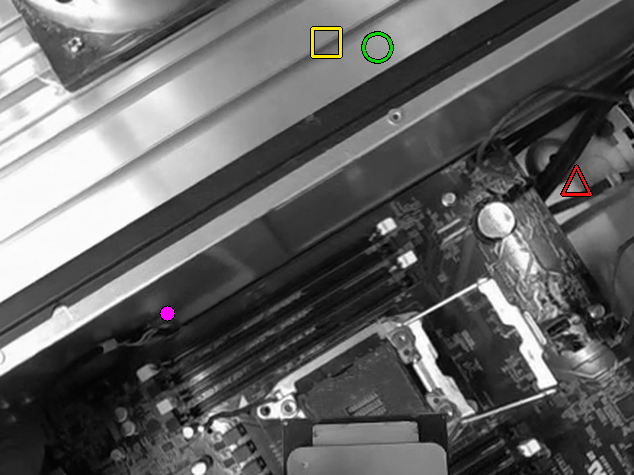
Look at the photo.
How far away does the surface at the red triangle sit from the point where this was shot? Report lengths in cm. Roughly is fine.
~34 centimetres
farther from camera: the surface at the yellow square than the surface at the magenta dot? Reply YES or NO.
YES
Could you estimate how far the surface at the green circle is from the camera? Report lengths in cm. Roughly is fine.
~36 centimetres
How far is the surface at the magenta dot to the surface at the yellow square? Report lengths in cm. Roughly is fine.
~19 centimetres
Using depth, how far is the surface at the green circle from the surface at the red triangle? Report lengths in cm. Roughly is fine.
~14 centimetres
